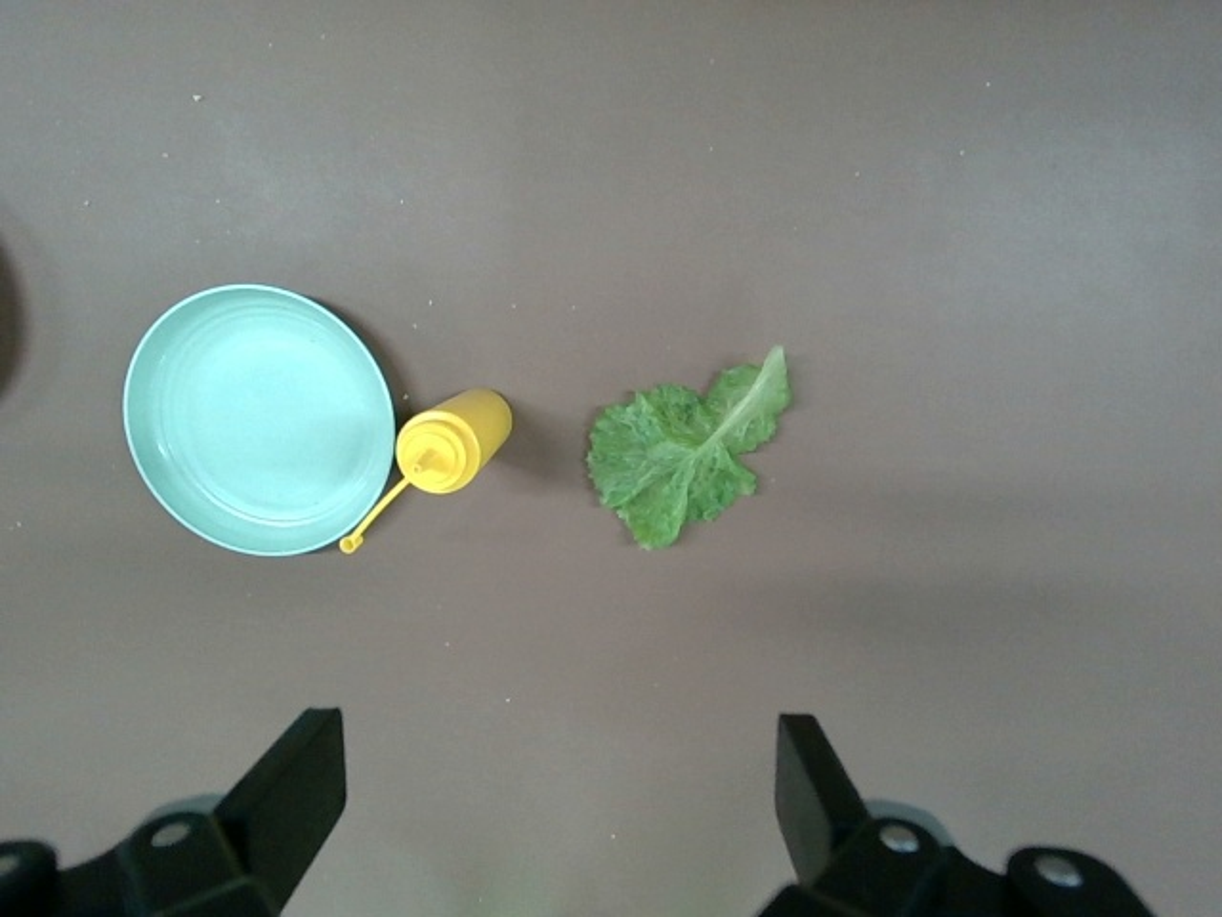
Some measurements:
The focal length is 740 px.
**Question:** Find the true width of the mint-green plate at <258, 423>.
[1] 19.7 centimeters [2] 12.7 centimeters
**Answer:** [1]

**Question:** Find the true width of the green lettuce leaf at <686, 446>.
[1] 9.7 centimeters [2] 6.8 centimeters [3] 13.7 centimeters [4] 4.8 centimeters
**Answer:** [3]

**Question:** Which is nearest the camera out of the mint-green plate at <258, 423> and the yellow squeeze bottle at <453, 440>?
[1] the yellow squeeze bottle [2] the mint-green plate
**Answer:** [1]

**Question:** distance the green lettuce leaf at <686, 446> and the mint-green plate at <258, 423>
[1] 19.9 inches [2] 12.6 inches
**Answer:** [2]

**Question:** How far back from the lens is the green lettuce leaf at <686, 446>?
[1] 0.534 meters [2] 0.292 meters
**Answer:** [1]

